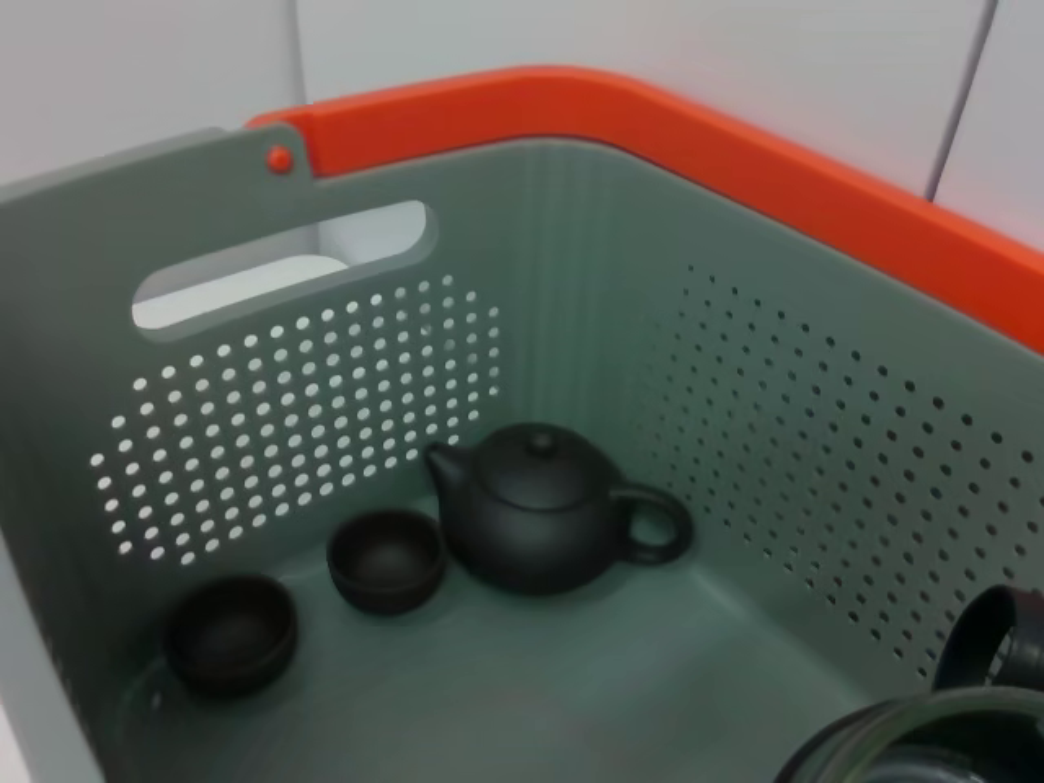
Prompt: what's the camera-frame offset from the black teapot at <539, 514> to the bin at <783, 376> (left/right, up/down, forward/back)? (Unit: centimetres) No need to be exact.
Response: 9 to the right, 6 up and 4 back

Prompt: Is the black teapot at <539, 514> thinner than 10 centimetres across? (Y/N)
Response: Y

